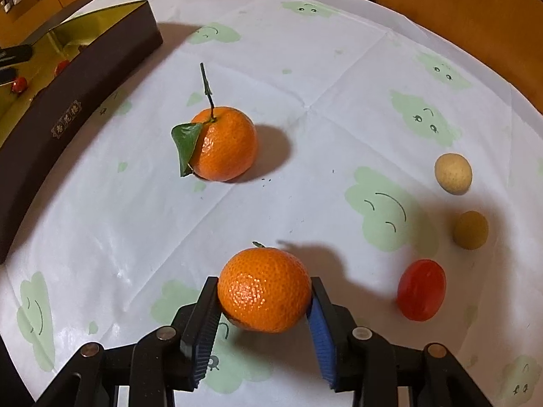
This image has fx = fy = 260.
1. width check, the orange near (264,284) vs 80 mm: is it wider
No
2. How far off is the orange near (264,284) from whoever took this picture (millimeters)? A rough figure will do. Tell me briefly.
Approximately 98 mm.
